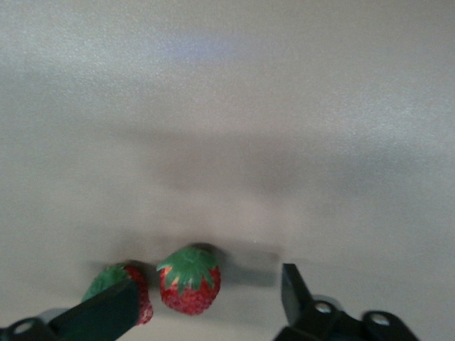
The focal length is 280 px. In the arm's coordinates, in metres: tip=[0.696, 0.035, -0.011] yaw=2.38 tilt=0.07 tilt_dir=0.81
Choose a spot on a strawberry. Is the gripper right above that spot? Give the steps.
Strawberry: pixel (190, 280)
Spot straight below the gripper: (211, 271)
Gap right in the image ≈ -0.008 m
Gap up in the image ≈ 0.014 m, after correcting for the viewing angle (in raw pixels, the point is below the landing spot)
Image right, in the arm's axes = (cos(yaw), sin(yaw)) = (cos(2.38), sin(2.38)) = (-0.724, 0.690)
Image up, in the arm's axes = (-sin(yaw), cos(yaw)) = (-0.690, -0.724)
Move = gap right · image right + gap up · image up = -0.008 · (-0.724, 0.690) + 0.014 · (-0.690, -0.724) = (-0.004, -0.016) m
New position = tip + move = (0.696, 0.035) + (-0.004, -0.016) = (0.692, 0.019) m
Length of the move = √((-0.004)² + (-0.016)²) = 0.016 m
Lined up (within 0.02 m)? 0.016 < 0.02, so yes
